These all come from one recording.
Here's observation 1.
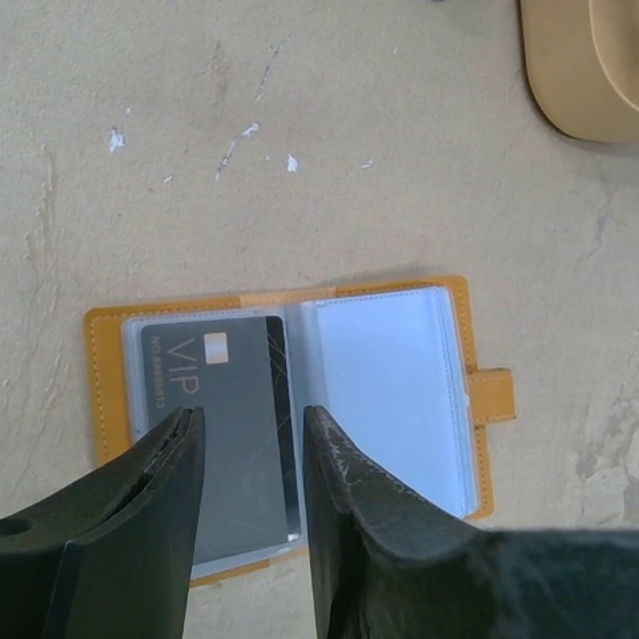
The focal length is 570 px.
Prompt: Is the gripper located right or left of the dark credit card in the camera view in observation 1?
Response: right

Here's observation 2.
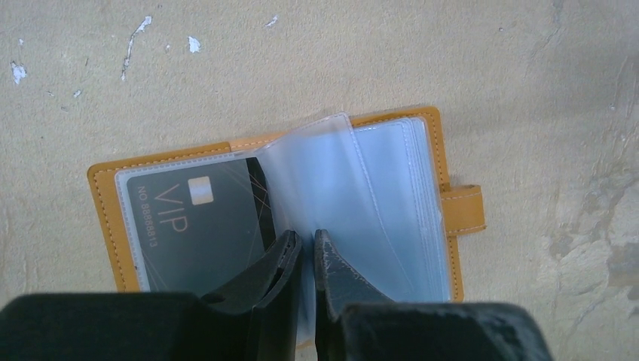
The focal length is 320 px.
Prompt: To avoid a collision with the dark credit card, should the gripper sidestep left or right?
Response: right

